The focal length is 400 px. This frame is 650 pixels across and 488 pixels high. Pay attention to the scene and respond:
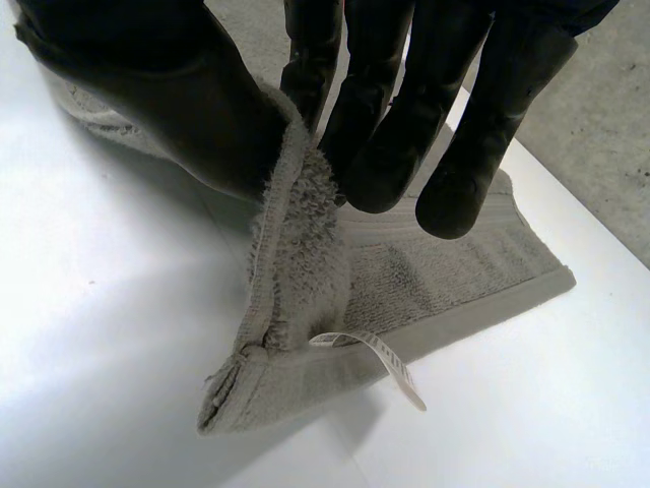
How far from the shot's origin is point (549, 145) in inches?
22.78

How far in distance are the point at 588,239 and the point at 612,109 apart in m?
0.178

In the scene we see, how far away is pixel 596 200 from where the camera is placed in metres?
0.550

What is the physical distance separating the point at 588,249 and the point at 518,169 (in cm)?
13.2

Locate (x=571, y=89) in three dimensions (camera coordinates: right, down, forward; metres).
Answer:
(0.345, -0.208, 0.546)

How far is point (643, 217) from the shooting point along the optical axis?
0.517 m

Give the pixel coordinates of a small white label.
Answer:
[384,357]

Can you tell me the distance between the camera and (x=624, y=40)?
49.8 cm

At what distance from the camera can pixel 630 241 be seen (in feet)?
1.740

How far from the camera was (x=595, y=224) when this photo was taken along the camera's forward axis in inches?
21.08

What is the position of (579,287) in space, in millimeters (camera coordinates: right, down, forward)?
(275, 50, 422)

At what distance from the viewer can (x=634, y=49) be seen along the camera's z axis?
0.492 m

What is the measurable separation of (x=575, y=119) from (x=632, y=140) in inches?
2.91

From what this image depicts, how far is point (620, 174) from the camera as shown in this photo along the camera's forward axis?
52.6 cm
